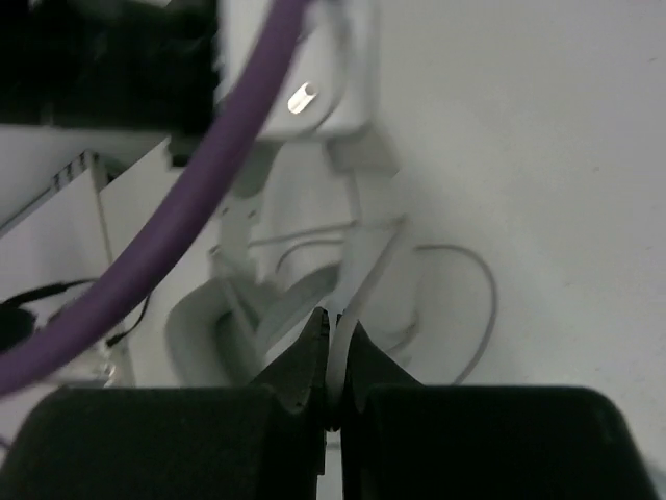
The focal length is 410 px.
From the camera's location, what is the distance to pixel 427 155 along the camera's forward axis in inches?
15.96

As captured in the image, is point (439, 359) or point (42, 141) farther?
point (42, 141)

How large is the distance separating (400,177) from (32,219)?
604mm

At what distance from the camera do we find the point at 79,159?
655 millimetres

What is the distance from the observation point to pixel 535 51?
0.387 metres

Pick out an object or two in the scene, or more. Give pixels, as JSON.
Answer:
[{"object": "cable", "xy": [493, 304]}, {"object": "ear cup", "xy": [208, 323]}]

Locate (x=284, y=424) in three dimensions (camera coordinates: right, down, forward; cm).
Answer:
(-0.6, 1.8, 4.2)

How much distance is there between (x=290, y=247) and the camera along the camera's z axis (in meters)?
0.443

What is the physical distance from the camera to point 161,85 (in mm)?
166

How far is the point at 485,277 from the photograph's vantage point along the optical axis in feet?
1.156

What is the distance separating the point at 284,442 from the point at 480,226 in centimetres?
35.2

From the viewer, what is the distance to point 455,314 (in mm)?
355

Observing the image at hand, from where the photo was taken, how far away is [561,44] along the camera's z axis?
0.378 meters

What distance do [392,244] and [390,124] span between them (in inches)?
5.30

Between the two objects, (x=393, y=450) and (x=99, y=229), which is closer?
(x=393, y=450)

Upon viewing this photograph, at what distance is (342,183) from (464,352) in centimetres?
21.0

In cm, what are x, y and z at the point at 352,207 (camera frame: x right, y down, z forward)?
(1.5, -4.6, 42.4)

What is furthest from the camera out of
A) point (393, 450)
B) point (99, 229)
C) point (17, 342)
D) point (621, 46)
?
point (99, 229)
